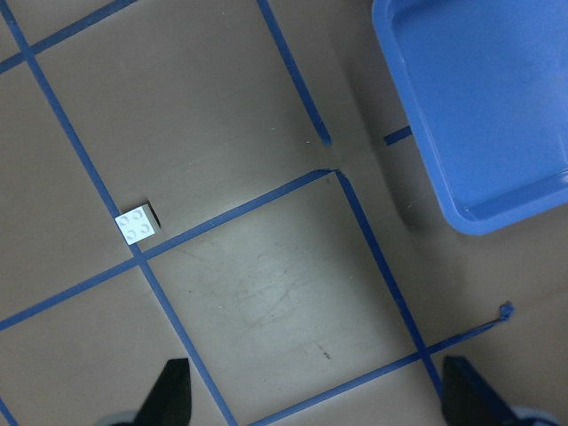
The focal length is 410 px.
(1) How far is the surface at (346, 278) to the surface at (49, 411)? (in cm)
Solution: approximately 39.3 cm
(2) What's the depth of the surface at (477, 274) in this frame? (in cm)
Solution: approximately 46.0 cm
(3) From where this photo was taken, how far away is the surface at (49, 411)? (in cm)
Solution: approximately 49.4 cm
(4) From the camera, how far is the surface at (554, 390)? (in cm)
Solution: approximately 48.2 cm
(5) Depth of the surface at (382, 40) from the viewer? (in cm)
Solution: approximately 38.8 cm
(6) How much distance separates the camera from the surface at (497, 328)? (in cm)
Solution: approximately 47.1 cm
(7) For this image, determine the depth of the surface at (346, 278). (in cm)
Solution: approximately 46.3 cm
